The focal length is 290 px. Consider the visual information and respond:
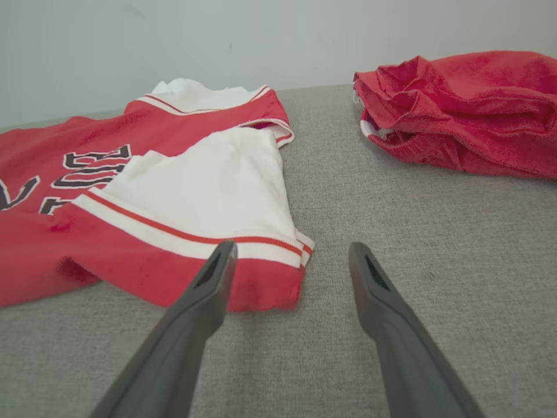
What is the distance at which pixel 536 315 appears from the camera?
12.8cm

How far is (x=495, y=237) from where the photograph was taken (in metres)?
0.16

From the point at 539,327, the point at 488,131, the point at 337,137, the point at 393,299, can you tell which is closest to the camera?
the point at 393,299

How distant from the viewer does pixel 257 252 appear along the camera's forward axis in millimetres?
150

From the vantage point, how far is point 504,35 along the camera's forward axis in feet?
1.76

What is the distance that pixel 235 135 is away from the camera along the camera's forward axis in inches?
8.83

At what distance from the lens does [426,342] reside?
65 millimetres

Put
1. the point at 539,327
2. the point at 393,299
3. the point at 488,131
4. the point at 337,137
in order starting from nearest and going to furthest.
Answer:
1. the point at 393,299
2. the point at 539,327
3. the point at 488,131
4. the point at 337,137

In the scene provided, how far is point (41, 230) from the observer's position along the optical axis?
19.6 cm

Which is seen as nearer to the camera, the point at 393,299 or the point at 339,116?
the point at 393,299

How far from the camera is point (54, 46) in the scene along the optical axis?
1.941 ft

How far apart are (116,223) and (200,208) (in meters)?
0.06

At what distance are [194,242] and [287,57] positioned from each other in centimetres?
54.8

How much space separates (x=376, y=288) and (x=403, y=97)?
13.7 cm

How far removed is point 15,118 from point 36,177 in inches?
26.70

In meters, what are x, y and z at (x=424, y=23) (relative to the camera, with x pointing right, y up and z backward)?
(0.285, 0.364, -0.532)

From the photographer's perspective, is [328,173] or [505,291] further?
[328,173]

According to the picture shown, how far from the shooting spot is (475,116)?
17.0 centimetres

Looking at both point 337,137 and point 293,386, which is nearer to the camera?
point 293,386

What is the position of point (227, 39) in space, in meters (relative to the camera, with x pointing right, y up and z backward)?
(-0.102, 0.340, -0.574)

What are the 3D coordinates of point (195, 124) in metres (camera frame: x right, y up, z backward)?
(-0.081, 0.082, -0.282)

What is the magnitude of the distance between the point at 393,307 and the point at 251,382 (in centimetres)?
8.7

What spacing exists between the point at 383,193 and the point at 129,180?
184 mm
